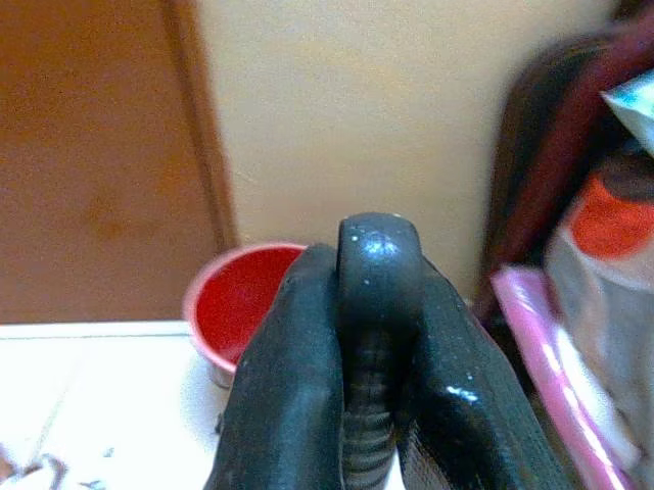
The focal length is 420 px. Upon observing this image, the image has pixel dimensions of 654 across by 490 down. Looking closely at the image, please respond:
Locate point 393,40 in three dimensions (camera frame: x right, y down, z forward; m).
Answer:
(0.089, -0.269, 0.554)

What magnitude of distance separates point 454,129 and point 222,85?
354mm

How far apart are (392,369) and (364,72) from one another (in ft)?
1.894

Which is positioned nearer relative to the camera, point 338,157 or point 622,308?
point 622,308

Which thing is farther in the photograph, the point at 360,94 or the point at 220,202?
the point at 220,202

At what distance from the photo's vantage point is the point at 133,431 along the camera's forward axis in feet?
2.588

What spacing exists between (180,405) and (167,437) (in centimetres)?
6.3

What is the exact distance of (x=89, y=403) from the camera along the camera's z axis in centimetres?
82.4

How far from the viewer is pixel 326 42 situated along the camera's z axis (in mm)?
556

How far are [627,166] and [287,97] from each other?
0.446m

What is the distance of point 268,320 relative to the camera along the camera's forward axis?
0.068 metres

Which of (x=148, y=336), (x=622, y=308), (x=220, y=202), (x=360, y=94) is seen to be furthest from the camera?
(x=148, y=336)

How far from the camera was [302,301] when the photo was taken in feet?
0.220

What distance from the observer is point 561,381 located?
527 mm

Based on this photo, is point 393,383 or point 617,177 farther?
point 617,177

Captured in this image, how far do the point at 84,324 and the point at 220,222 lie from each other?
0.466 meters

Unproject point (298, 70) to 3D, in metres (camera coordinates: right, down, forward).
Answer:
(-0.040, -0.239, 0.582)

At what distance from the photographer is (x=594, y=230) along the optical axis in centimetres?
51.3

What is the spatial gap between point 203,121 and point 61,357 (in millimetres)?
637

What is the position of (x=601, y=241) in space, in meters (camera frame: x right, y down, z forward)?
(0.334, 0.001, 0.503)

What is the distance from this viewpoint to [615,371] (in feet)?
1.561

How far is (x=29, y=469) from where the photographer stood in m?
0.721

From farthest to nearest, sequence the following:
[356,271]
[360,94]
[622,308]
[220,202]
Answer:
[220,202]
[360,94]
[622,308]
[356,271]
